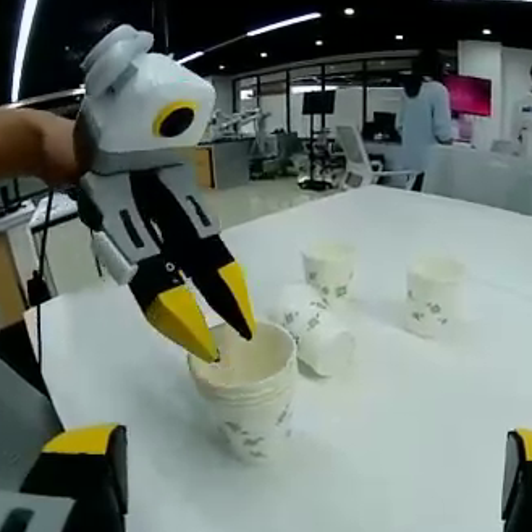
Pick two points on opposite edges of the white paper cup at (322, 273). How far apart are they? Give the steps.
Physical size ≈ 6.1 cm
Edges: (304, 273), (353, 273)
Size in pixels = 353 − 304 = 49 px
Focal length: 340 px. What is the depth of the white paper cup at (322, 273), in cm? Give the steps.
Depth = focal length × physical size ÷ size in pixels = 340 × 6.1 ÷ 49 = 42.3 cm
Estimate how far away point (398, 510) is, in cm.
19.8
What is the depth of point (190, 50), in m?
4.849
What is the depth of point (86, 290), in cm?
51.4
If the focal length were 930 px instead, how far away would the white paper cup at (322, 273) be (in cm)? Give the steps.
Depth = focal length × physical size ÷ size in pixels = 930 × 6.1 ÷ 49 = 115.8 cm
